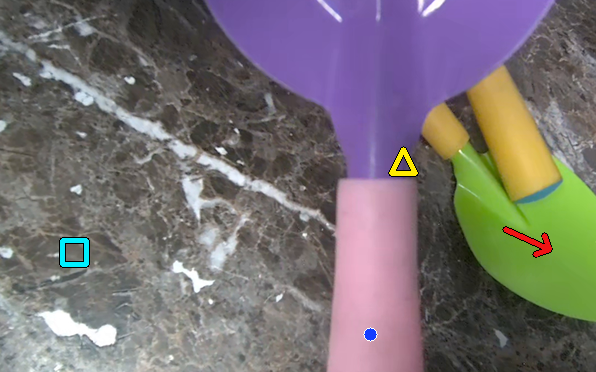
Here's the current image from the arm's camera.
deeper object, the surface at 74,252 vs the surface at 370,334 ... the surface at 74,252
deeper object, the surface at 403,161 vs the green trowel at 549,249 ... the green trowel at 549,249
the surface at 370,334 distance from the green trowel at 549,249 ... 145 millimeters
